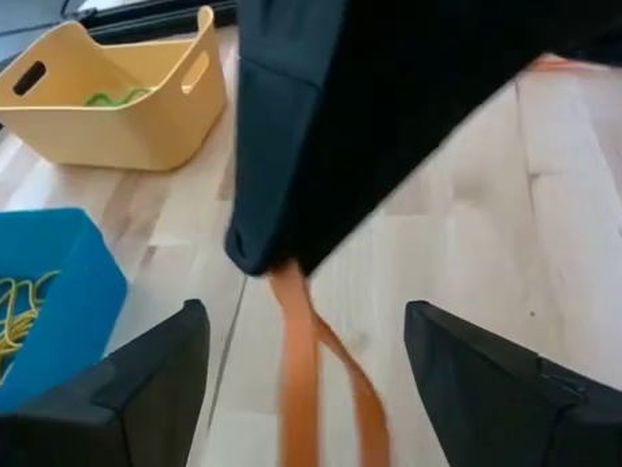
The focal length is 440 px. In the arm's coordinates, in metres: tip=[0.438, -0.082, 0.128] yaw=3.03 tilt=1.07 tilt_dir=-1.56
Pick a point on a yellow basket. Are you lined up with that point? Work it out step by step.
Yellow basket: at (145, 132)
Going straight down, the gripper lands at: (310, 319)
Gap right in the picture ≈ -0.127 m
Gap up in the picture ≈ 0.226 m
Picture right, in the arm's axes = (cos(yaw), sin(yaw)) = (cos(3.03), sin(3.03)) = (-0.994, 0.111)
Picture up, in the arm's axes = (-sin(yaw), cos(yaw)) = (-0.111, -0.994)
Move = gap right · picture right + gap up · picture up = -0.127 · (-0.994, 0.111) + 0.226 · (-0.111, -0.994) = (0.101, -0.239) m
Goal = tip + move = (0.438, -0.082) + (0.101, -0.239) = (0.539, -0.321) m
Length of the move = √(0.101² + (-0.239)²) = 0.259 m
Lined up (within 0.02 m)? 0.259 ≥ 0.02, so no
